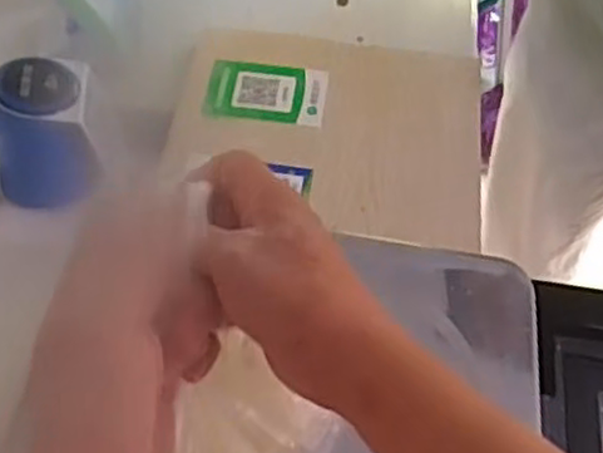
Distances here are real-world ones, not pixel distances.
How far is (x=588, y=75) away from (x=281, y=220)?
0.690 metres

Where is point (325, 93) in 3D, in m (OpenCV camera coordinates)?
(0.024, -0.136, 0.871)

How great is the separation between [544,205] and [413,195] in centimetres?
49.6

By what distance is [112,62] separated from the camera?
85.8cm

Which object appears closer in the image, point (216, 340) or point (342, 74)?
point (216, 340)

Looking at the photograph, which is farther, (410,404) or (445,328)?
(445,328)

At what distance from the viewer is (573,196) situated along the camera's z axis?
3.913 feet

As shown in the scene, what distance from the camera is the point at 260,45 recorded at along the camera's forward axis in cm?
91.4

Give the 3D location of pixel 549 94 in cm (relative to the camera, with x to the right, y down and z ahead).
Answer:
(30.0, -15.9, 103.5)

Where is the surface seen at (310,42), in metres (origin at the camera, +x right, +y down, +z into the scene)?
(0.009, -0.200, 0.921)

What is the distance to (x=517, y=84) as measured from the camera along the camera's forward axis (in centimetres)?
106.8

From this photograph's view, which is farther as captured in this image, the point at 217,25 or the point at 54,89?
the point at 217,25

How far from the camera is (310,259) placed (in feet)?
1.259

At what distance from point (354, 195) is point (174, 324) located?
407 millimetres

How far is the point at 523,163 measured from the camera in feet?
3.868

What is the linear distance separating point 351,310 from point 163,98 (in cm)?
52.5

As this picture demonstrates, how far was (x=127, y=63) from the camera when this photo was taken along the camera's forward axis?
2.829 feet

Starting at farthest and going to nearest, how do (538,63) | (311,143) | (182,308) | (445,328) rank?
(538,63) → (311,143) → (445,328) → (182,308)

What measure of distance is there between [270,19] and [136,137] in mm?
243

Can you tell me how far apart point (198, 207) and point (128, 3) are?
23.42 inches

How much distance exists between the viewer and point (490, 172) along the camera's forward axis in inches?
48.43

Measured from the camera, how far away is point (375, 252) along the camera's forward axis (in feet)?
2.151

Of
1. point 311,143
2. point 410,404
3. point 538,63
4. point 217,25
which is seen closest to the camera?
point 410,404
